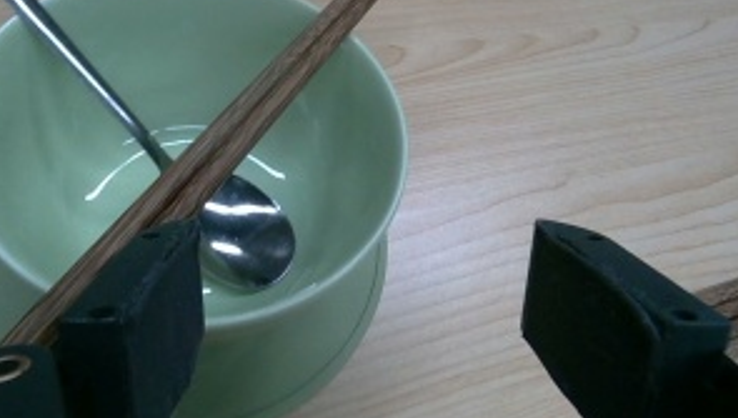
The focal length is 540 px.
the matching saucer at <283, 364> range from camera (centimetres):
18.1
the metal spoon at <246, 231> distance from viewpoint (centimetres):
17.4
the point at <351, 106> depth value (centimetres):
18.2
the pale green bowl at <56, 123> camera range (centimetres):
16.8
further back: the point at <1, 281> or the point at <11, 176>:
point at <1, 281>
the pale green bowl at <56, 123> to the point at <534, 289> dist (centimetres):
15.4
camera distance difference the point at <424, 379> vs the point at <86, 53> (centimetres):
3.2
